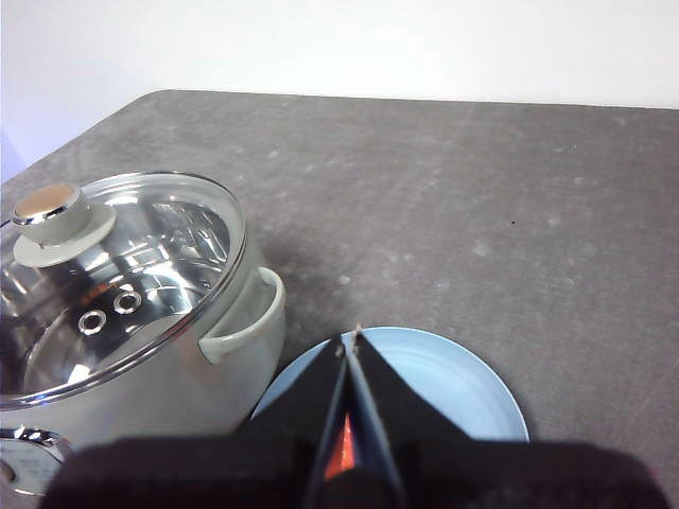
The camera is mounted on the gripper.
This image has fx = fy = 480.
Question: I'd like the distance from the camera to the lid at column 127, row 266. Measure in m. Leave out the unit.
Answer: 0.457

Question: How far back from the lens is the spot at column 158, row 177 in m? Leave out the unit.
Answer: 0.435

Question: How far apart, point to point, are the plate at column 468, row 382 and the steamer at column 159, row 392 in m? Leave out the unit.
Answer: 0.226

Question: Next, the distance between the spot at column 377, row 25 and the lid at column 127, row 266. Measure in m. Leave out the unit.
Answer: 0.536

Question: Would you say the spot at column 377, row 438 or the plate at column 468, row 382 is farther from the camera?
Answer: plate at column 468, row 382

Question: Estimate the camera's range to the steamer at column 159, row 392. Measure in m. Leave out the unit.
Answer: 0.300

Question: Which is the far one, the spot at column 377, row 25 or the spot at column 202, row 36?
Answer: spot at column 202, row 36

